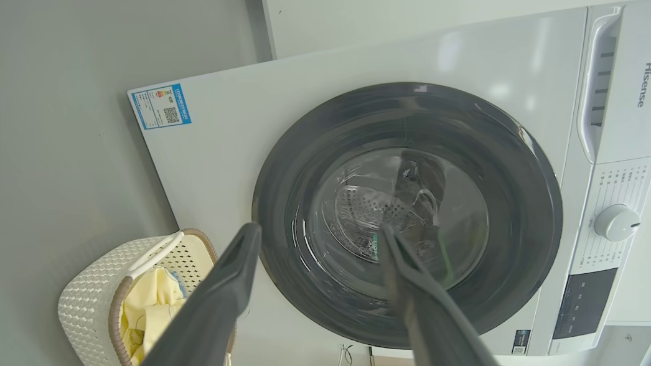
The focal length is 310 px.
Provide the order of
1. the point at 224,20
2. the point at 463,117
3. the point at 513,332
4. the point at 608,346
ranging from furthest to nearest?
the point at 608,346 → the point at 224,20 → the point at 513,332 → the point at 463,117

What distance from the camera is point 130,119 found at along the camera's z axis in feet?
1.794

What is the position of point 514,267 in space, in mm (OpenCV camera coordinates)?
(291, 132, 475)

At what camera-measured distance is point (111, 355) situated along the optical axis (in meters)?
0.359

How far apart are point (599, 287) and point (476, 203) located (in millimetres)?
265

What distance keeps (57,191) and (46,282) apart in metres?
0.126

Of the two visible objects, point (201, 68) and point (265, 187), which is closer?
point (265, 187)

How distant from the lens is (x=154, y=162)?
1.838 feet

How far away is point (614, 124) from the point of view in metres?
0.404

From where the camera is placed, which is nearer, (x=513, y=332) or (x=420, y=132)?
(x=420, y=132)

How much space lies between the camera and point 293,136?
45.2cm

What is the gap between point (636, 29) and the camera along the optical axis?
0.359 meters

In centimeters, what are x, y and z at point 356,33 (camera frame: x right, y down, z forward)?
(9.3, -45.8, 94.5)

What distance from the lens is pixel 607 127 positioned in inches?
15.99

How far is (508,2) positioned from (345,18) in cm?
45.9

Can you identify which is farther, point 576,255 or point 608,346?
point 608,346

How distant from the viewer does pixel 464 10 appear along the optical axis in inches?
34.75

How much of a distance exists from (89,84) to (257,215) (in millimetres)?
342

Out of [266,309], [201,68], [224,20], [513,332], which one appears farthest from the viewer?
[224,20]

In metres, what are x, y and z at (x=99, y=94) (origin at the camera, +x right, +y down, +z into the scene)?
(-0.375, -0.147, 0.490)

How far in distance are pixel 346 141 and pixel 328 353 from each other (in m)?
1.843

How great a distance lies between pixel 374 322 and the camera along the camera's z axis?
568mm

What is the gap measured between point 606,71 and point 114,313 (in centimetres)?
67.0
